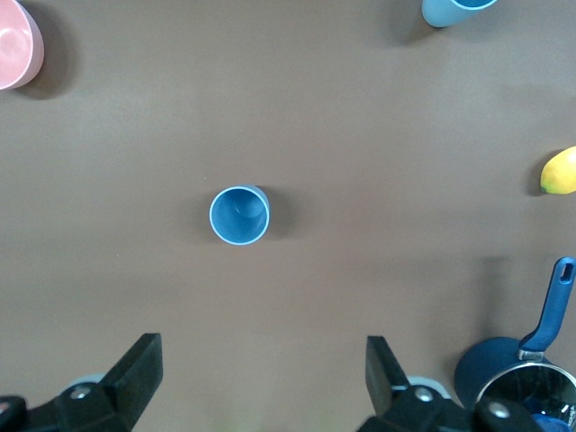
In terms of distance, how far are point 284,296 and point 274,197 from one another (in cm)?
17.1

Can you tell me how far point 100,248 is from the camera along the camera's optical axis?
0.582 m

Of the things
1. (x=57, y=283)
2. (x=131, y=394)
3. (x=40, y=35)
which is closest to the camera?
(x=131, y=394)

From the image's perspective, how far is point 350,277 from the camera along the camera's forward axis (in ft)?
1.916

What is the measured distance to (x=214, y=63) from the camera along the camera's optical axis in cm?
51.4

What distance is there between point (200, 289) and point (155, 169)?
0.212 m

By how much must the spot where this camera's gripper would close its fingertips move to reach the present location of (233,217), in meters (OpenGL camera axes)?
(-0.075, 0.060, -0.367)

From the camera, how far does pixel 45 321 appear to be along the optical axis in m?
0.614

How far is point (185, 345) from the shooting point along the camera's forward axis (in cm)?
61.9

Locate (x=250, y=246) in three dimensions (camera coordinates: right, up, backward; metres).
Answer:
(-0.065, -0.047, -0.575)

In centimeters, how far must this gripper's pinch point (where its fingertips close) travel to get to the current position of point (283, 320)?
45.7

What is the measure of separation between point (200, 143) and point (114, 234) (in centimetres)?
21.2

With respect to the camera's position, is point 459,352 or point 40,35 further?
point 459,352

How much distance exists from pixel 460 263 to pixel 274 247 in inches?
12.21

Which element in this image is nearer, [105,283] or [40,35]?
[40,35]

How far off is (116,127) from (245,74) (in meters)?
0.216

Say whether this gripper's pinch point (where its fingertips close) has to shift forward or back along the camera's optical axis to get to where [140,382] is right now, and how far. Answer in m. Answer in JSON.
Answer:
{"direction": "back", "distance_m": 0.036}

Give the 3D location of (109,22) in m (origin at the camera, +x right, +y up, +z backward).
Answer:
(-0.265, 0.286, -0.504)

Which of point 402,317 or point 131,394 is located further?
point 402,317

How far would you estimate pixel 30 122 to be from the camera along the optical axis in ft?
1.766

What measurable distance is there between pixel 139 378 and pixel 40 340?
2.146 feet

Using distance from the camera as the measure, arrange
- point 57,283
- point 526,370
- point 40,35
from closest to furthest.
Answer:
point 40,35 → point 526,370 → point 57,283

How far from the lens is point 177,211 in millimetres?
565

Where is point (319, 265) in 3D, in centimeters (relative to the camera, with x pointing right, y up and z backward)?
(4.8, -8.1, -58.1)

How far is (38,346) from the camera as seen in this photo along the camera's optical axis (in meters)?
0.625

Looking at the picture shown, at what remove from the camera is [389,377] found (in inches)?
4.54

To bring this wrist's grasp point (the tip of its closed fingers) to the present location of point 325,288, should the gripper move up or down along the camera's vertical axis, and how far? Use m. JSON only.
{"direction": "down", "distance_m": 0.060}
